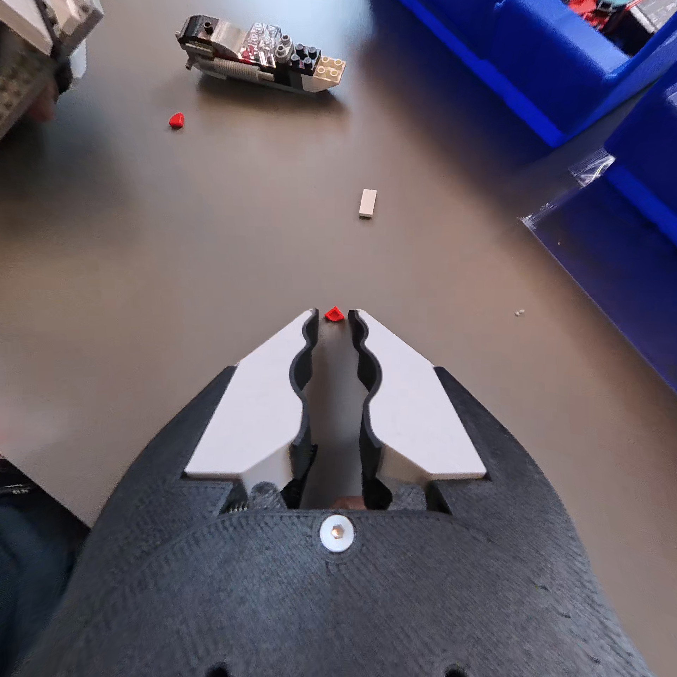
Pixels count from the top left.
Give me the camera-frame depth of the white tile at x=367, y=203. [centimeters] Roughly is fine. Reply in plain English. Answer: From the lens, the white tile at x=367, y=203 is about 16 cm away.
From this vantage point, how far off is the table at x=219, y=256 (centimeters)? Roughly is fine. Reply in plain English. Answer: Measured from the camera, the table at x=219, y=256 is 17 cm away.
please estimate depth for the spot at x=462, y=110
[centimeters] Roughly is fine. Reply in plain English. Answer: The camera sees the spot at x=462, y=110 at a depth of 17 cm.
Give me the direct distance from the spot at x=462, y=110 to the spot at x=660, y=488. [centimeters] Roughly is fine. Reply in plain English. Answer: In the real scene, the spot at x=462, y=110 and the spot at x=660, y=488 are separated by 23 cm, point to point.
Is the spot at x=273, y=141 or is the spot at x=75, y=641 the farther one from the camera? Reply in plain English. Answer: Of the spot at x=273, y=141 and the spot at x=75, y=641, the more distant from the viewpoint is the spot at x=273, y=141.
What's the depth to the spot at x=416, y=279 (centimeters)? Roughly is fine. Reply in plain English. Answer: Relative to the camera, the spot at x=416, y=279 sits at a depth of 16 cm.
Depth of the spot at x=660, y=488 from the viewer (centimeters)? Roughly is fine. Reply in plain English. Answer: The picture puts the spot at x=660, y=488 at a depth of 13 cm.
